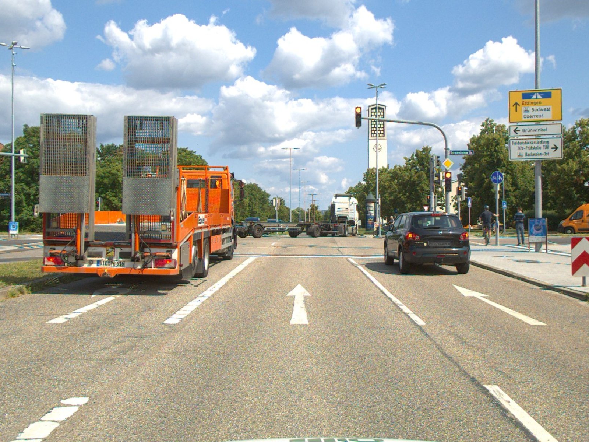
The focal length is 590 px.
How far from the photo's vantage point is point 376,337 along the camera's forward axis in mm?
7438

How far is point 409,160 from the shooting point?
71.6 meters

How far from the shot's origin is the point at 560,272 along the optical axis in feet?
49.6

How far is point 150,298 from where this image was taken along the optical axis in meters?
10.9

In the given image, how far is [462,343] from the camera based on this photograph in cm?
704

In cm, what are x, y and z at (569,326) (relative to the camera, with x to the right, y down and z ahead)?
(382, 140, 819)

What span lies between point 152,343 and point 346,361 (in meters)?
2.42

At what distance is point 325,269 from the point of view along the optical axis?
16851 millimetres

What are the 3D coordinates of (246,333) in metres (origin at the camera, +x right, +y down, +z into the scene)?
(-0.62, 1.39, 7.71)

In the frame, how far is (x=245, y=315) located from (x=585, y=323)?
4987 mm

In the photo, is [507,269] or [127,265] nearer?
[127,265]

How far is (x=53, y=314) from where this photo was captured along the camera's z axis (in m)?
9.17

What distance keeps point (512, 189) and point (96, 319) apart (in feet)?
221

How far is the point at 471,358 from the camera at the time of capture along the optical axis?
6.19 m

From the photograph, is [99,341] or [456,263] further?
[456,263]

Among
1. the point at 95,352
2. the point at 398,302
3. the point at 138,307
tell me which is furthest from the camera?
the point at 398,302

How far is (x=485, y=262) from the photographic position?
691 inches

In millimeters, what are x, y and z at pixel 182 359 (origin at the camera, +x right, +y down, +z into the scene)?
(-1180, 1389, 6307)

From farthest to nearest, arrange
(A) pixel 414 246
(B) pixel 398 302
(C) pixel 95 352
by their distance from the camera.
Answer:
(A) pixel 414 246 → (B) pixel 398 302 → (C) pixel 95 352

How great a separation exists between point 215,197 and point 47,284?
7.82m

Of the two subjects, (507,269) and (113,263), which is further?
(507,269)

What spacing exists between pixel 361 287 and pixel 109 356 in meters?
7.04

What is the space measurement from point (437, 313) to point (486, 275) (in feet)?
20.4
